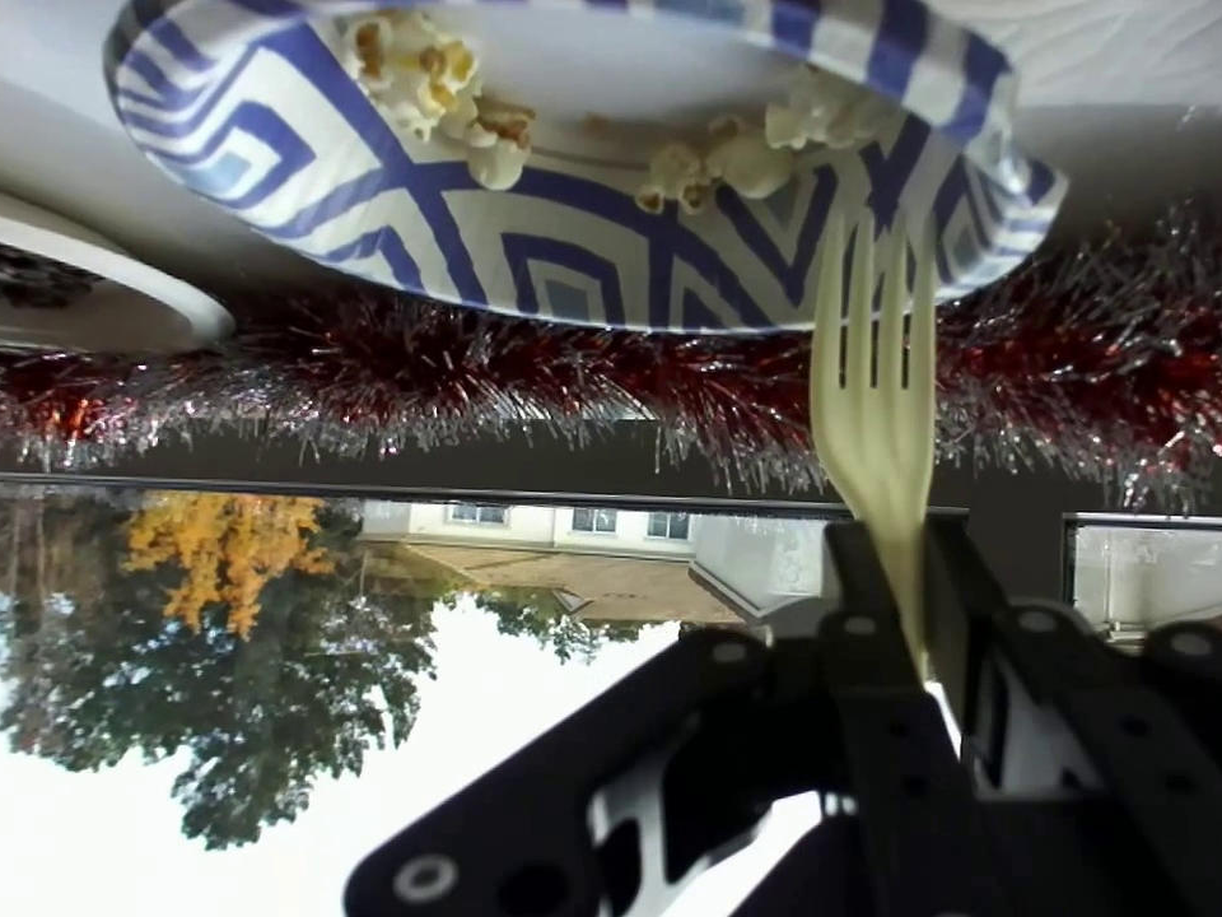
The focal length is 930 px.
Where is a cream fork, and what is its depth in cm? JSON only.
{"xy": [876, 422], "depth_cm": 17.4}
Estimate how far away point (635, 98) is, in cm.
18.8
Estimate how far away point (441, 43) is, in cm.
16.4
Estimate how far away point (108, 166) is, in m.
0.250
